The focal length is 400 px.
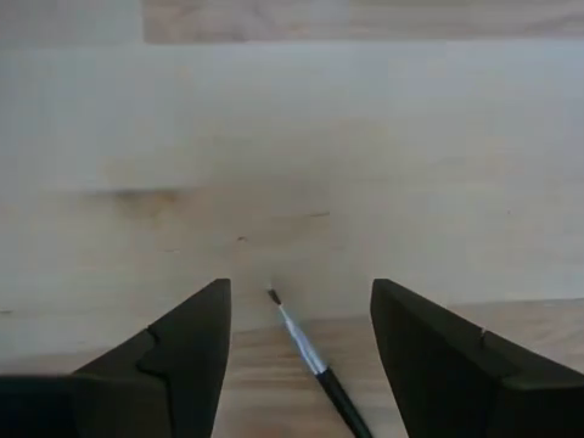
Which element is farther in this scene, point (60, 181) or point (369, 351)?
point (369, 351)

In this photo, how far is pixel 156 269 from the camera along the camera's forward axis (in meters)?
0.136

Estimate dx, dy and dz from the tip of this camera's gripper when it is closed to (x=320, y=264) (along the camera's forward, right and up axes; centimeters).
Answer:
(3.3, 0.5, 0.4)

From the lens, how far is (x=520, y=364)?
0.212 ft

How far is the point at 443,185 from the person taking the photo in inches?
5.48

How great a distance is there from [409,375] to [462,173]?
0.081 m

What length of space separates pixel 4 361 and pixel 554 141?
212 mm

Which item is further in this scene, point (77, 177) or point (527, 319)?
point (527, 319)

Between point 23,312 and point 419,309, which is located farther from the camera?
point 23,312

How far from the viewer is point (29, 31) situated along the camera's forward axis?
11.2 centimetres

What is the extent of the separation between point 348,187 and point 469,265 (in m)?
0.056

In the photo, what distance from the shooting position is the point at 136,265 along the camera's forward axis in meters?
0.135

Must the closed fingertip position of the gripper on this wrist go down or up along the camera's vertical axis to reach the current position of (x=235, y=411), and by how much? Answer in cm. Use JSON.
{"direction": "down", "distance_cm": 5.8}

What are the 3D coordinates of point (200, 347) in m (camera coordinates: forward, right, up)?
(0.070, -0.016, -0.023)

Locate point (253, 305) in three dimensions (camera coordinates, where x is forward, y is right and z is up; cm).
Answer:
(14.4, -1.4, -3.2)

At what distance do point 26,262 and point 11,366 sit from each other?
43 millimetres

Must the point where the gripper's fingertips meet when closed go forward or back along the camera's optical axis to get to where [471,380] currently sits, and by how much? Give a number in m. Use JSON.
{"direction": "back", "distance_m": 0.045}

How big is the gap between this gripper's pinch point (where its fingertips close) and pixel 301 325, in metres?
0.044

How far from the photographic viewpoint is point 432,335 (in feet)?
0.249

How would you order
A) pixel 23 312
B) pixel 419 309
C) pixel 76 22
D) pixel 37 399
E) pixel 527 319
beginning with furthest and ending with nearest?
pixel 527 319
pixel 23 312
pixel 76 22
pixel 419 309
pixel 37 399

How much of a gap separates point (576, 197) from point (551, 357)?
6.7 cm

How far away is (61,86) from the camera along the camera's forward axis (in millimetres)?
117

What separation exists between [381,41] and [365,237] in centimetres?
6.4

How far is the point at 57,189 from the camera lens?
12.5 cm

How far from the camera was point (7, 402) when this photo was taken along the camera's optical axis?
33 millimetres

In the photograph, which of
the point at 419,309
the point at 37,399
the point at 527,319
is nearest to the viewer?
the point at 37,399

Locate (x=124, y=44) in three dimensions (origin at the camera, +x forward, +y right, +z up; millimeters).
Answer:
(116, -50, 52)
